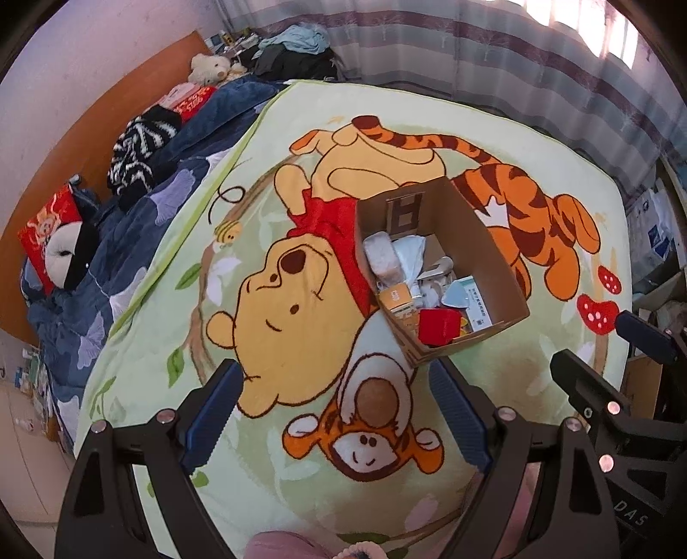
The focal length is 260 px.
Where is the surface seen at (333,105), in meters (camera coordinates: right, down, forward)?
(-0.017, -0.602, 0.719)

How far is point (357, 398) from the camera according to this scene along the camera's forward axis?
402 millimetres

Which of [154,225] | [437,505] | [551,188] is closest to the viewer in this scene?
[437,505]

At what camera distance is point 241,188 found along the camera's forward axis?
61.5 centimetres

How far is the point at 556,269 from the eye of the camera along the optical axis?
43.0 centimetres

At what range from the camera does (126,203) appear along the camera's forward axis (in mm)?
689

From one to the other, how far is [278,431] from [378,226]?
1.239ft

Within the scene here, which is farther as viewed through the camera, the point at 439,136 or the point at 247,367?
the point at 439,136

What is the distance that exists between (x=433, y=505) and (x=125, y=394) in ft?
2.29

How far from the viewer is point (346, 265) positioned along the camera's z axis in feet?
1.60

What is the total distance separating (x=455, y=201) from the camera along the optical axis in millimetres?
344

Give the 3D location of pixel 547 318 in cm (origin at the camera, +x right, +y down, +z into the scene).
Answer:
(41.2, 5.9, 40.1)

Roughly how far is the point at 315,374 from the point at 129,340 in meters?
0.49

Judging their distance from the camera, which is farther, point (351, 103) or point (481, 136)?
point (351, 103)

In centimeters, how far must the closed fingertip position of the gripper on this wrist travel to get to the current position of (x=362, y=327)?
31.5

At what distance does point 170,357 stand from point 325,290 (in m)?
0.36

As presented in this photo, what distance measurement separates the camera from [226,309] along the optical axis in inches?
18.97

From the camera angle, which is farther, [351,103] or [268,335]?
[351,103]

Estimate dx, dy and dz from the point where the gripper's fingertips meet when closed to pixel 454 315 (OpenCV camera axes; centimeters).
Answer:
(16.3, 0.4, 21.8)

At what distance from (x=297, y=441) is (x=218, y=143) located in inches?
35.74

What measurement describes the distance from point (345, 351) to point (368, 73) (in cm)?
123.9

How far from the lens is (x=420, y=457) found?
0.35 m

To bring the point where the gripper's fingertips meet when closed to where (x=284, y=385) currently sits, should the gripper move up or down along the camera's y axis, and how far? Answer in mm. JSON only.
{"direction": "down", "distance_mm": 129}

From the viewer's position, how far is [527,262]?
1.464 feet

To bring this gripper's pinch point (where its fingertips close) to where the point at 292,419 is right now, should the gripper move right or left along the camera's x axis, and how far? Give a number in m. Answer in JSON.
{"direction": "left", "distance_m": 0.077}

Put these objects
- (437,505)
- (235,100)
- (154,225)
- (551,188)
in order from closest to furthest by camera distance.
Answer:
(437,505), (551,188), (154,225), (235,100)

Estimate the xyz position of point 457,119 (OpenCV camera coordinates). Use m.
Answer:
(0.357, -0.510, 0.623)
